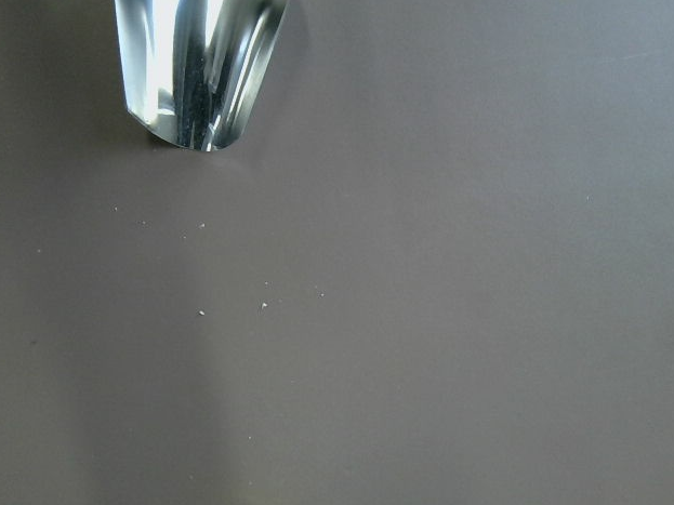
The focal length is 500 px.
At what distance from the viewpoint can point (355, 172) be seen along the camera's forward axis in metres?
0.31

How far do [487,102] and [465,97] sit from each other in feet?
0.05

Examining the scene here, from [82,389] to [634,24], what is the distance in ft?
1.37

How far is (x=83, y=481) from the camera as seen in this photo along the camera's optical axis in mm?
321

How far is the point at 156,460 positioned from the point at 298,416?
0.10 meters

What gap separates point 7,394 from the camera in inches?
12.37

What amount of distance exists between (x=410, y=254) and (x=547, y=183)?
9.8cm

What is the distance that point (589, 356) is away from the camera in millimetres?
329

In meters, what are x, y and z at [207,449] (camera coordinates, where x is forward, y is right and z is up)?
(0.323, -0.084, -0.127)

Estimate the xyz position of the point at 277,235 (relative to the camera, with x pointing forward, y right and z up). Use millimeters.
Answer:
(314, -37, 11)

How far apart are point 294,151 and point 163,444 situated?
20.5 cm

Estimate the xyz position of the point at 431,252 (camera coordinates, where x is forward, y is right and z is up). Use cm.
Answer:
(31.9, 6.0, 0.0)

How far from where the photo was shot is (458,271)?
1.052ft

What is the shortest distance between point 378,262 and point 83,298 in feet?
0.61

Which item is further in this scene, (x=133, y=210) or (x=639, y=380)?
(x=639, y=380)

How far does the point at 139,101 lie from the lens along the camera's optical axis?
0.932 feet

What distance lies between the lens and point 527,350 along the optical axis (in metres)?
0.33

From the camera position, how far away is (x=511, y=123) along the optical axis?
1.032 feet

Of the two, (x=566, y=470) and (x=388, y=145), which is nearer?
(x=388, y=145)

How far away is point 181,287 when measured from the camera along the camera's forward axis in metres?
0.31

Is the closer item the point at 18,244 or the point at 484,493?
the point at 18,244
